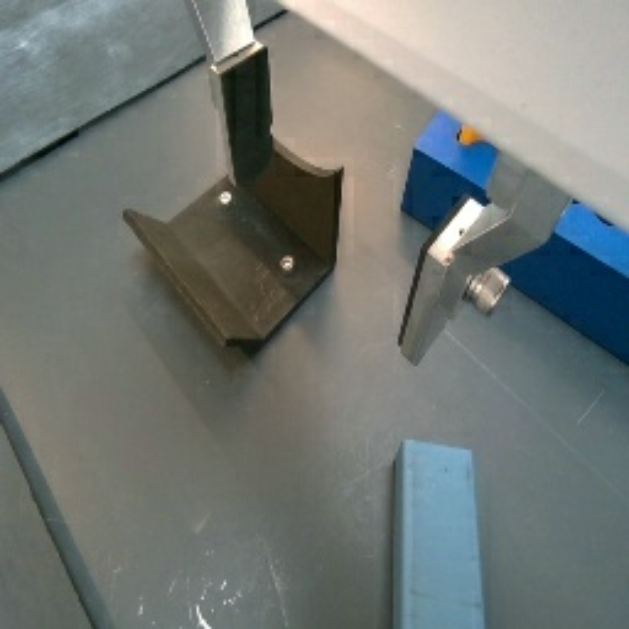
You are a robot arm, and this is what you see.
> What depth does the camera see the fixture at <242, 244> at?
30.5 cm
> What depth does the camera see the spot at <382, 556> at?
21.5 cm
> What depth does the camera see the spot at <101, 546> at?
21.6 cm
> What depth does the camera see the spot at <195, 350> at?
27.1 cm
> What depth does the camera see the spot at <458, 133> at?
30.0 cm
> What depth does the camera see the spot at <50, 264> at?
30.4 cm
